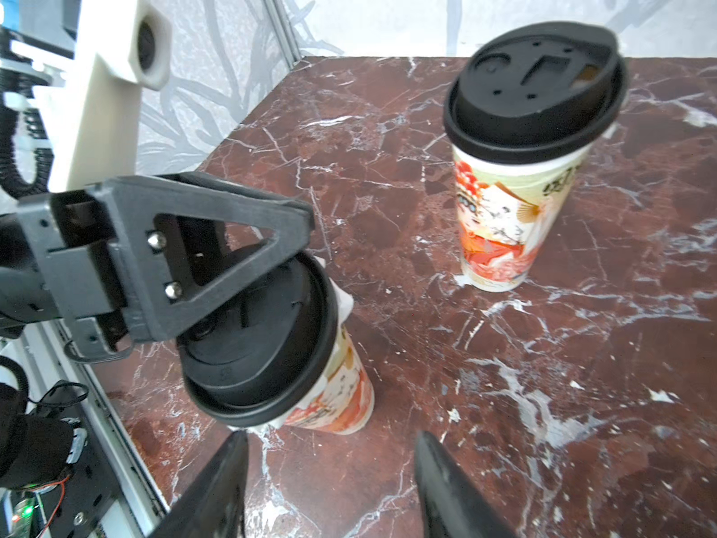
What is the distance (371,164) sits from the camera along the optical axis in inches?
17.86

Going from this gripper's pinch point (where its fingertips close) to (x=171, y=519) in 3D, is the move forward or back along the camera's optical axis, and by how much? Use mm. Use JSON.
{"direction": "back", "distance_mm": 36}

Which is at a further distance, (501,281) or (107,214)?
(501,281)

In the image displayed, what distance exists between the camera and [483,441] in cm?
25.1

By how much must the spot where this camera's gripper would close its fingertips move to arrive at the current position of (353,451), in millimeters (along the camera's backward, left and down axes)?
(-172, -3, 98)

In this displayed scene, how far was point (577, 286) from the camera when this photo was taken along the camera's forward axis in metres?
0.297

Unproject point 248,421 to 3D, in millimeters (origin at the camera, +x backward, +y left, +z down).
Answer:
(-129, 49, 63)

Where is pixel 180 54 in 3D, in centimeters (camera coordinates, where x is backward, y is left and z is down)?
(-55.5, 34.6, -38.9)

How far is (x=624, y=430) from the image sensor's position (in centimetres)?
23.8

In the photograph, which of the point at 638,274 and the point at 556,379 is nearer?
the point at 556,379

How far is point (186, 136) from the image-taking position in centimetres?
61.0

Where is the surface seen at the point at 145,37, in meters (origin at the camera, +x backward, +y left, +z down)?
(-0.130, 0.098, -0.100)

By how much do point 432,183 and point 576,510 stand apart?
320 mm

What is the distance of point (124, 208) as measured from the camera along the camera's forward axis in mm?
109

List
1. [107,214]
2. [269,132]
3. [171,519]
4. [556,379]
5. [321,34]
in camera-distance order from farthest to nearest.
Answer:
[321,34] > [269,132] > [556,379] > [107,214] > [171,519]

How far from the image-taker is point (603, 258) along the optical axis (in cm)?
30.5

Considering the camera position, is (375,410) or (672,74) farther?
(672,74)

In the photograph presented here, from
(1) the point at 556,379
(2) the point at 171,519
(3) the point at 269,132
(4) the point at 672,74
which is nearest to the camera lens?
(2) the point at 171,519

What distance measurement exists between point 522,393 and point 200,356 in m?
0.250

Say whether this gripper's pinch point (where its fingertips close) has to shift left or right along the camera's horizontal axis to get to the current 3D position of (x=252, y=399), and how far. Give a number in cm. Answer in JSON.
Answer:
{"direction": "left", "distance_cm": 3.8}

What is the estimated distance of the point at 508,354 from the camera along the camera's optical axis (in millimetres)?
280

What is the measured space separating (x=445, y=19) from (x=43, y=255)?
0.632 metres

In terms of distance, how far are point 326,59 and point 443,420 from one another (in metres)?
0.704

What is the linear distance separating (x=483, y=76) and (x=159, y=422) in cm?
42.4

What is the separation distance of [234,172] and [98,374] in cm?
36.4

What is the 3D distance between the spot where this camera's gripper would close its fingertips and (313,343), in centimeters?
5.0

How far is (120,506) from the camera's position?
11.10 inches
